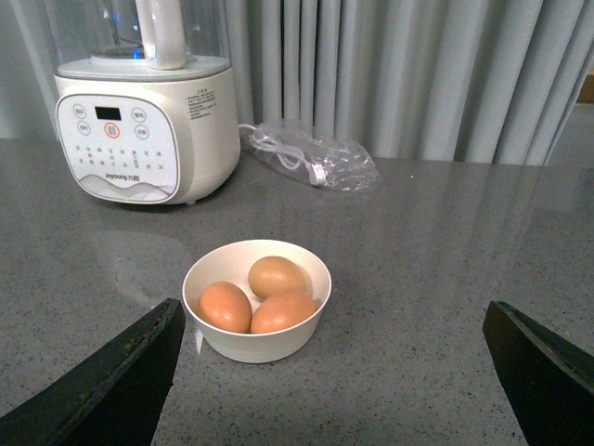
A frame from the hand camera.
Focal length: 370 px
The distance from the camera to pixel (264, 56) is 0.636 m.
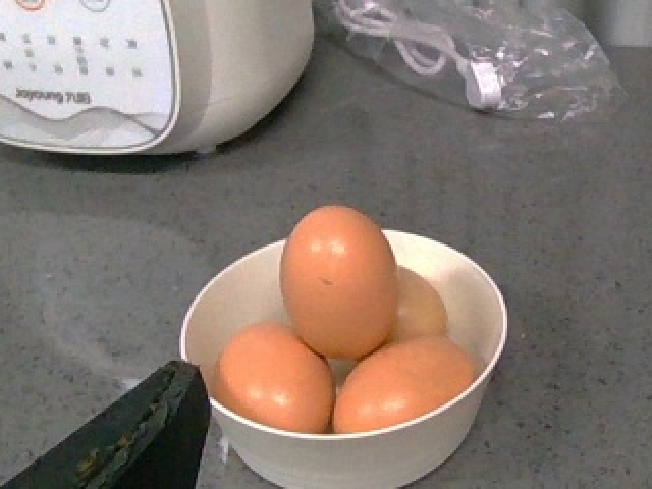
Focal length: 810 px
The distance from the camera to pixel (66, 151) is 0.549 m.
